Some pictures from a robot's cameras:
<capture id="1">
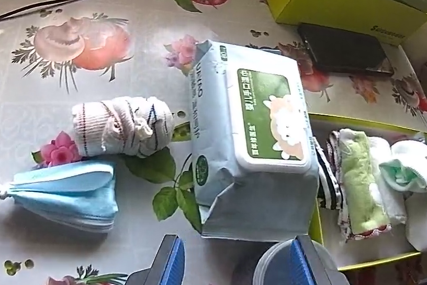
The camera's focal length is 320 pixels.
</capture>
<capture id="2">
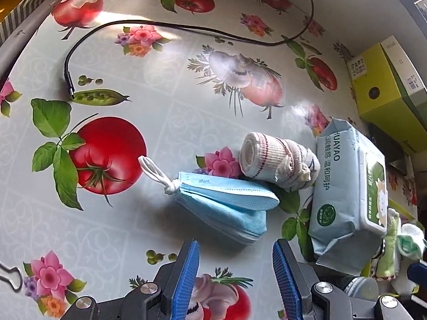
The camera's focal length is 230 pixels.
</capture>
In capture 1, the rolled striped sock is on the left.
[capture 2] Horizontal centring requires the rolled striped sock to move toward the left.
